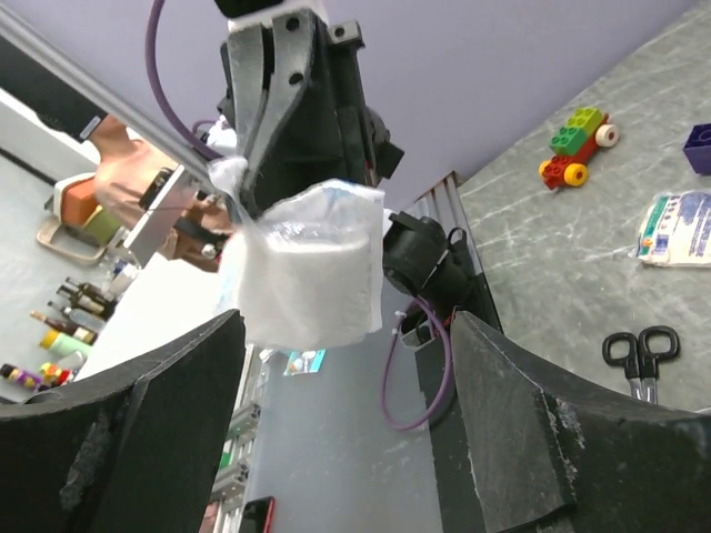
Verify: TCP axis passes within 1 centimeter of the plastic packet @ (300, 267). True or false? False.
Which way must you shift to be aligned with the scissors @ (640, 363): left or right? Right.
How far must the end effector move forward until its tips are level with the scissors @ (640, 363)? 9.6 centimeters.
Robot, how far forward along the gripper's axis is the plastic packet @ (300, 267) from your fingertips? 2.9 centimeters.
